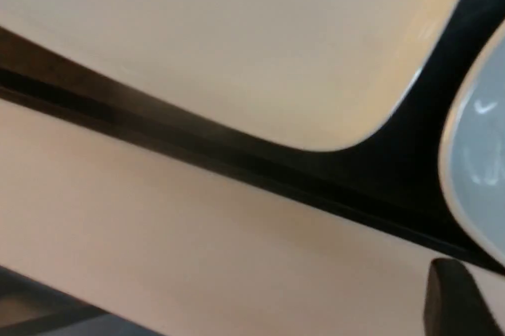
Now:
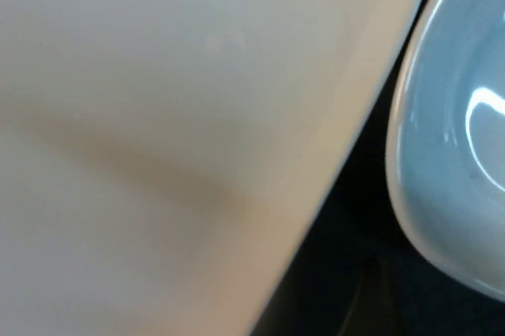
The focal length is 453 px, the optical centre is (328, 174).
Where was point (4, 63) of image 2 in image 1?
out of view
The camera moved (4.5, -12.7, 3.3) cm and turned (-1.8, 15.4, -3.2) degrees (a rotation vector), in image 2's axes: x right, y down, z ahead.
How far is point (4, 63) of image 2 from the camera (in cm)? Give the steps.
Match in image 1: out of view, so can't triangulate
Estimated depth ≈ 12.2 cm
